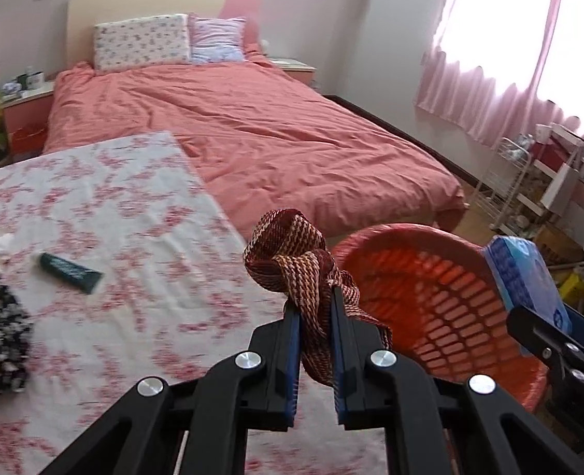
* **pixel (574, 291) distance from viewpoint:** 1143 millimeters
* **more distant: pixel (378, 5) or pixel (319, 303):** pixel (378, 5)
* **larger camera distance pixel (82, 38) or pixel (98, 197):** pixel (82, 38)
